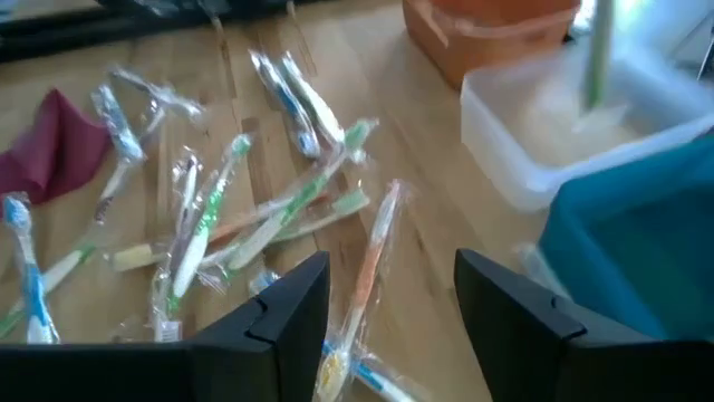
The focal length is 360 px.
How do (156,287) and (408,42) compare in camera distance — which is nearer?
(156,287)

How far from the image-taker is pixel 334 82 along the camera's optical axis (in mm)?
424

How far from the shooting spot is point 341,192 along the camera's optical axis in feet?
1.083

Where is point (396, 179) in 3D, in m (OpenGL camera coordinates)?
(0.030, 0.021, -0.338)

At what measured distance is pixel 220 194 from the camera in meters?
0.325

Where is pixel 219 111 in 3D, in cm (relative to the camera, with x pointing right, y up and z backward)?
(-16.1, 10.0, -40.1)

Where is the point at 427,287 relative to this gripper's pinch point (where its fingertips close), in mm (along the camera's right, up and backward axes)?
(38, -47, -167)

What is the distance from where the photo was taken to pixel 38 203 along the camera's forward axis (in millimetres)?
333

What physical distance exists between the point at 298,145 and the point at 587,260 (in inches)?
10.45

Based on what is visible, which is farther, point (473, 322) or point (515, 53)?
point (515, 53)

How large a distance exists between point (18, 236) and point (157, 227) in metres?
0.105

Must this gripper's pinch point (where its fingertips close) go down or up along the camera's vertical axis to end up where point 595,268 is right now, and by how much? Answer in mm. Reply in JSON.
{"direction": "down", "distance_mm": 23}

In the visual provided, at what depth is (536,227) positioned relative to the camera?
11.92 inches

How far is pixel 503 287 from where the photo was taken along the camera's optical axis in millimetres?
79

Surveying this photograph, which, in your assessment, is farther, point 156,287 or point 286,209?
point 286,209

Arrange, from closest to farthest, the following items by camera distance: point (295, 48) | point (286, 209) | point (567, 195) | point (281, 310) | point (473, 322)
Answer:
point (281, 310), point (473, 322), point (567, 195), point (286, 209), point (295, 48)

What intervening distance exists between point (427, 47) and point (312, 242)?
0.919 feet

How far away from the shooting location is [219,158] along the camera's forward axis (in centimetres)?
35.7

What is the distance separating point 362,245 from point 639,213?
23.6 centimetres

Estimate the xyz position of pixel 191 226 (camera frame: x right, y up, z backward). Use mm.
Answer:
(-143, -20, -298)

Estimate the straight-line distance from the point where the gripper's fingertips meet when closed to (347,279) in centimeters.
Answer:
17.9

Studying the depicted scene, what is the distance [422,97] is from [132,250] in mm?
316

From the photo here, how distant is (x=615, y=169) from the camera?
0.256 meters

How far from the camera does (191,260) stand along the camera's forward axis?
279 millimetres

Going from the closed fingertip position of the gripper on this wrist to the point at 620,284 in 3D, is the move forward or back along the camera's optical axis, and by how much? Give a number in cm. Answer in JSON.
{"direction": "forward", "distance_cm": 10.0}

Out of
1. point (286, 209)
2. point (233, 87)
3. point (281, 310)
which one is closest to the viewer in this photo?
point (281, 310)

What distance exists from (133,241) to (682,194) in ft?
1.550
